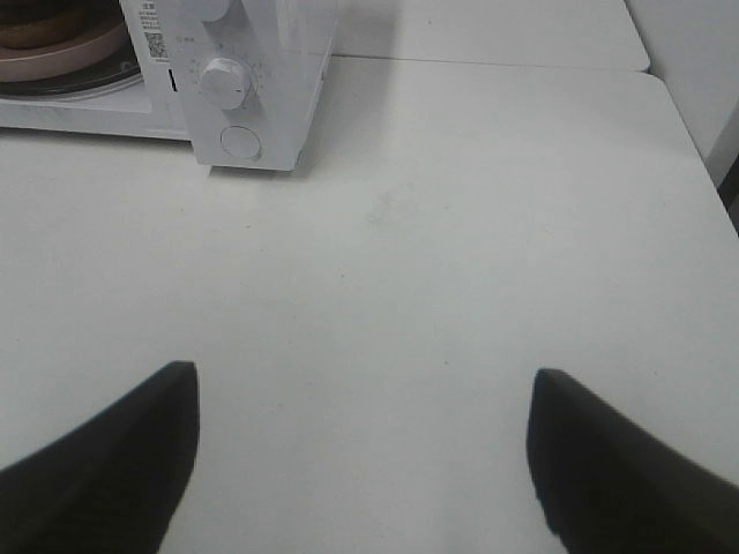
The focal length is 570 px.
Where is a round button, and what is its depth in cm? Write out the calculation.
Pixel: (239, 141)
Edges: (222, 142), (260, 142)
Size in pixels = 260 - 222 = 38 px
Physical size ≈ 3.4 cm
Depth = focal length × physical size / size in pixels = 570 × 3.4 / 38 = 51.0 cm
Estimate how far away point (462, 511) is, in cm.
33.7
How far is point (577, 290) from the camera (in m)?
0.45
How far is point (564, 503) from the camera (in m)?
0.11
